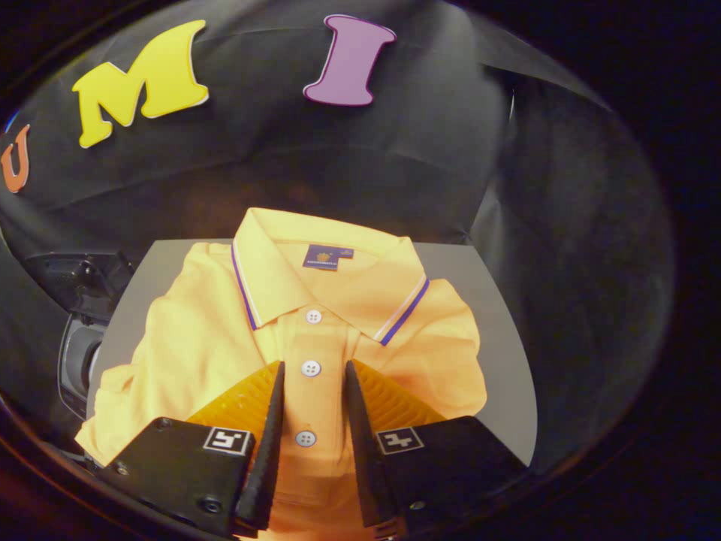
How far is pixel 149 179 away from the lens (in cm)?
35.4

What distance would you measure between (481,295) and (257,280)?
18.7 centimetres

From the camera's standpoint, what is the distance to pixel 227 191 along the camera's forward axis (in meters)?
0.466

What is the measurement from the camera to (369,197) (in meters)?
0.548

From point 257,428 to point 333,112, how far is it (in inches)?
21.23

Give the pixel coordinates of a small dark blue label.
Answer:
(327, 258)

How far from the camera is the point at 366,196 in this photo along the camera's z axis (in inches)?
21.48

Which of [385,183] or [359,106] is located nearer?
[359,106]

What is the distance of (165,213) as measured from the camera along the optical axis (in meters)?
0.440

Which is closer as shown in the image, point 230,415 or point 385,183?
point 230,415

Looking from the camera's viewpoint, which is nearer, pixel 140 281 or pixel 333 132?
pixel 140 281

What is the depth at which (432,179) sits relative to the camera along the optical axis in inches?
19.35

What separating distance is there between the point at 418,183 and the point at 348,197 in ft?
0.555

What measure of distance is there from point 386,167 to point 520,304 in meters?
0.467

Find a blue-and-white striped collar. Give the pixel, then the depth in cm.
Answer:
(266, 276), 15.8 cm

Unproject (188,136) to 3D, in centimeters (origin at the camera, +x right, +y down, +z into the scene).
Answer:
(-32.9, -32.2, 32.0)

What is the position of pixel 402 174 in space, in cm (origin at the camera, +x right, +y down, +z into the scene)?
(10.0, -24.2, 49.6)

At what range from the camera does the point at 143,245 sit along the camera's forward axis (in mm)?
483

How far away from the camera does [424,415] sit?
0.269ft
